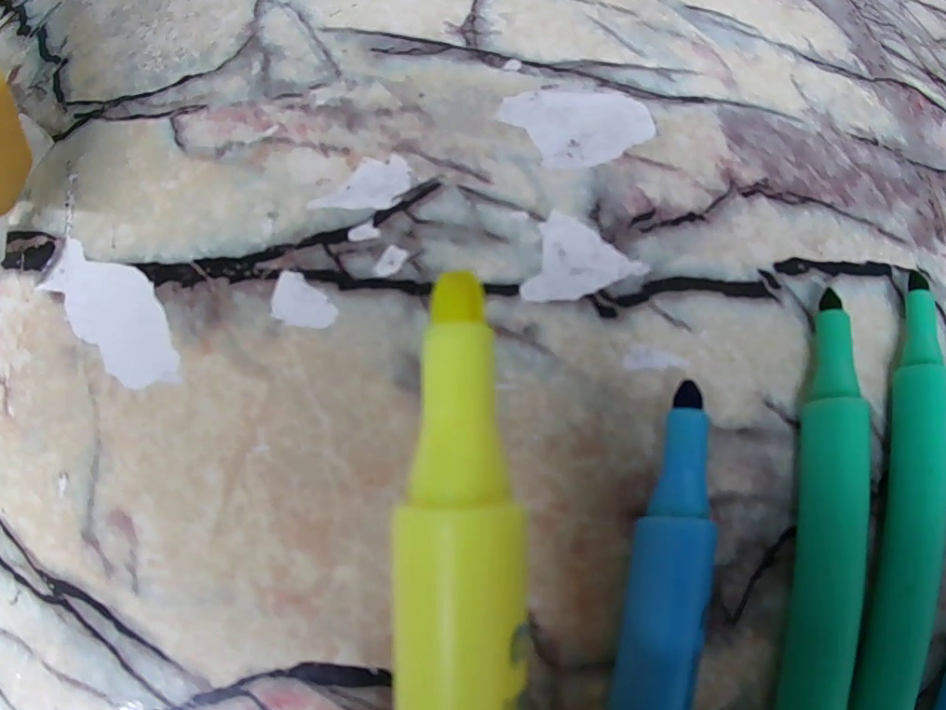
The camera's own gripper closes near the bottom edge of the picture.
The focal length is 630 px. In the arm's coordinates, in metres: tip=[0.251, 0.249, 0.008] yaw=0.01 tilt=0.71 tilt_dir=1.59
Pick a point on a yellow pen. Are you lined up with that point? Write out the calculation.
Yellow pen: at (460, 539)
Going straight down, the gripper lands at: (479, 701)
Error right in the picture ≈ -0.002 m
Error up in the picture ≈ 0.026 m
Picture right, in the arm's axes = (cos(yaw), sin(yaw)) = (cos(0.01), sin(0.01)) = (1.000, 0.010)
Picture up, in the arm's axes = (-sin(yaw), cos(yaw)) = (-0.010, 1.000)
Move = error right · picture right + error up · picture up = -0.002 · (1.000, 0.010) + 0.026 · (-0.010, 1.000) = (-0.002, 0.026) m
New position = tip + move = (0.251, 0.249) + (-0.002, 0.026) = (0.249, 0.275) m
Distance to move = √((-0.002)² + 0.026²) = 0.026 m
Lined up (within 0.02 m)? 0.026 ≥ 0.02, so no
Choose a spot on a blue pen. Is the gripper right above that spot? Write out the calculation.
Blue pen: at (666, 577)
Going straight down, the gripper lands at: (479, 701)
Error right in the picture ≈ 0.031 m
Error up in the picture ≈ 0.019 m
Picture right, in the arm's axes = (cos(yaw), sin(yaw)) = (cos(0.01), sin(0.01)) = (1.000, 0.010)
Picture up, in the arm's axes = (-sin(yaw), cos(yaw)) = (-0.010, 1.000)
Move = error right · picture right + error up · picture up = 0.031 · (1.000, 0.010) + 0.019 · (-0.010, 1.000) = (0.031, 0.019) m
New position = tip + move = (0.251, 0.249) + (0.031, 0.019) = (0.282, 0.268) m
Distance to move = √(0.031² + 0.019²) = 0.036 m
Lined up (within 0.02 m)? 0.036 ≥ 0.02, so no
